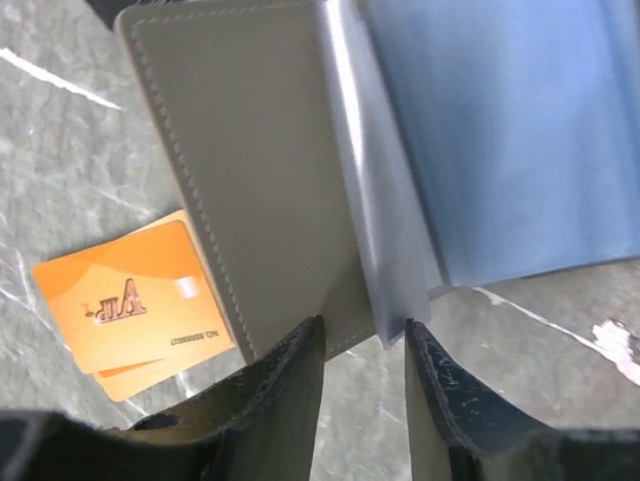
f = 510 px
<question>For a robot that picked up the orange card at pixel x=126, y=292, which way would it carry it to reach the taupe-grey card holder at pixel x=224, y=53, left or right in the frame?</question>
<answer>right</answer>
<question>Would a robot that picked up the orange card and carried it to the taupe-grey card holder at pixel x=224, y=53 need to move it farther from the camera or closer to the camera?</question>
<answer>closer</answer>
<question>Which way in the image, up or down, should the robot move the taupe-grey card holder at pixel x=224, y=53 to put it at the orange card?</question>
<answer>down</answer>
